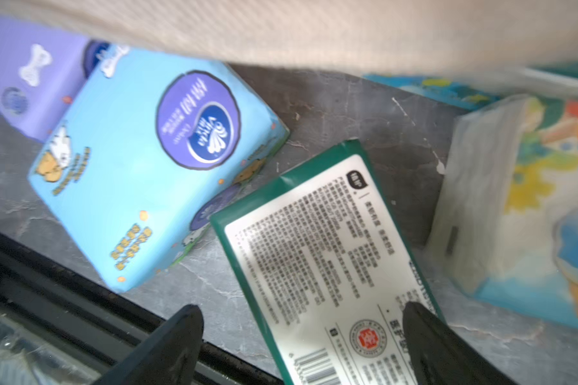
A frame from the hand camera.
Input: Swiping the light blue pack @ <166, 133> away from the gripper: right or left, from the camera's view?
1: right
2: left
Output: 2
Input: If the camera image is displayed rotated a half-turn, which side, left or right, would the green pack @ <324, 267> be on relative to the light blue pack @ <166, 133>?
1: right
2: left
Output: 2
